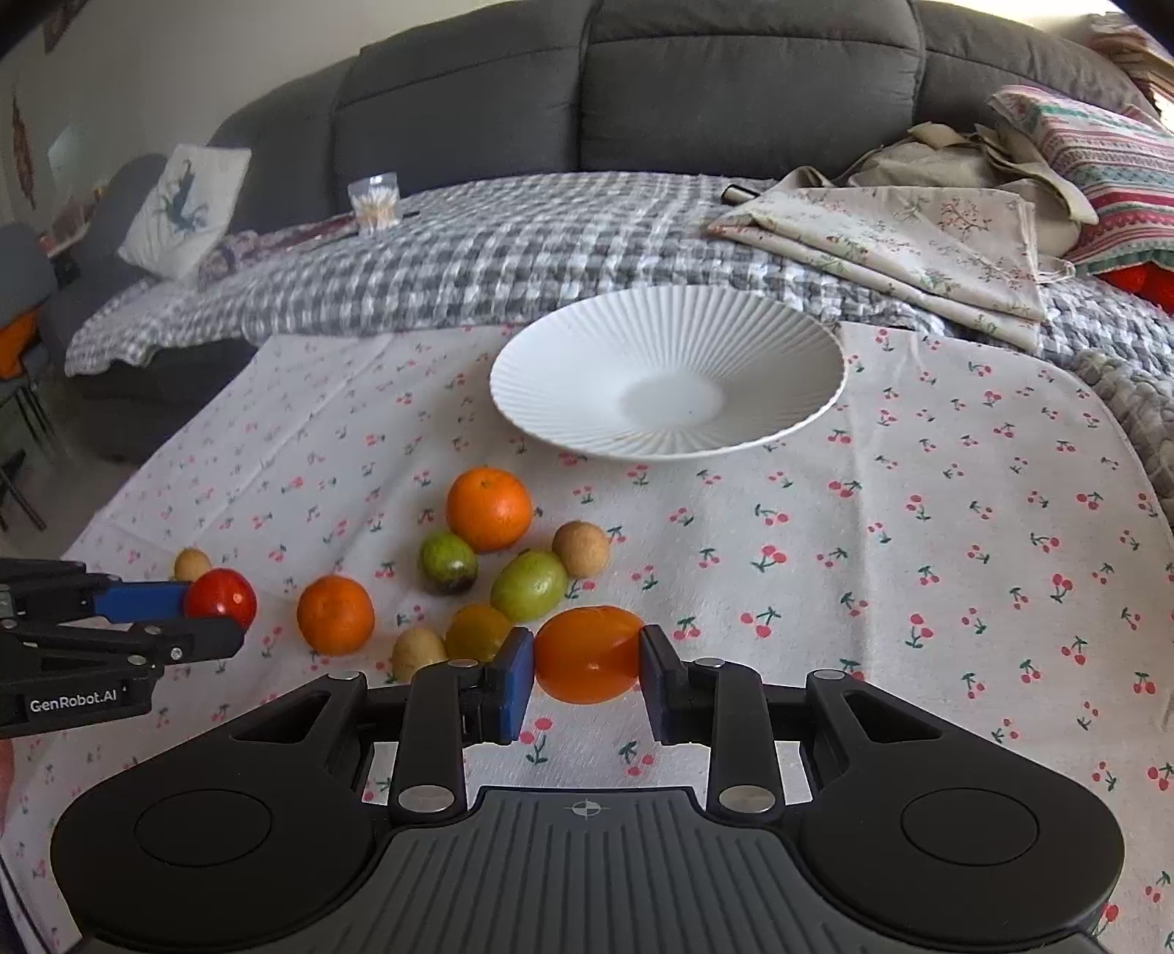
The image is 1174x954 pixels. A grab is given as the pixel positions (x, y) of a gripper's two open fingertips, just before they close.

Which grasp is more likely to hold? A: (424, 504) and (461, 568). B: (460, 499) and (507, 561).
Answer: B

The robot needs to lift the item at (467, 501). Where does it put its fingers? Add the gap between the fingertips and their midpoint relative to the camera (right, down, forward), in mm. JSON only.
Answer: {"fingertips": [[441, 516], [511, 562]], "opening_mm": 56, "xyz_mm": [-58, 15, 272]}

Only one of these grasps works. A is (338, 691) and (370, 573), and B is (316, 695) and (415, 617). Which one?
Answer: A

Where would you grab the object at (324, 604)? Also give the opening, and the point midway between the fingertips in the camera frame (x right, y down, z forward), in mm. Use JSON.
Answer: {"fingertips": [[298, 666], [390, 592]], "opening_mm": 60, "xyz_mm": [-116, 58, 238]}

